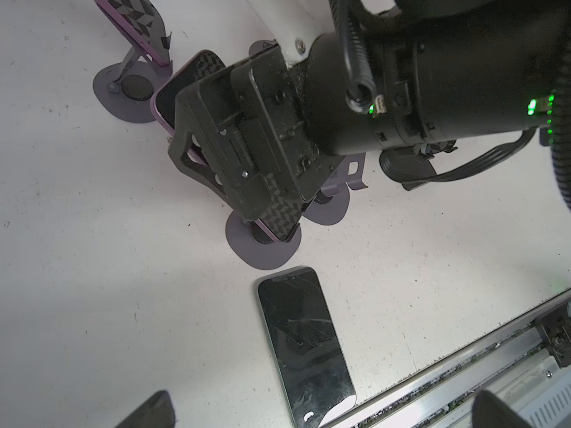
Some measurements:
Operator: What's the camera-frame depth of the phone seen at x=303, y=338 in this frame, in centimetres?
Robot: It's roughly 32.2 cm from the lens.
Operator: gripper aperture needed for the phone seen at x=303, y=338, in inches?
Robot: It measures about 2.7 in.
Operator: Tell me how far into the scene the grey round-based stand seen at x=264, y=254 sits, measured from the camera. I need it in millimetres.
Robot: It's roughly 341 mm from the lens.
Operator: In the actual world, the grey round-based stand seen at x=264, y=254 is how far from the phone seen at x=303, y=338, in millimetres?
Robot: The distance is about 95 mm.
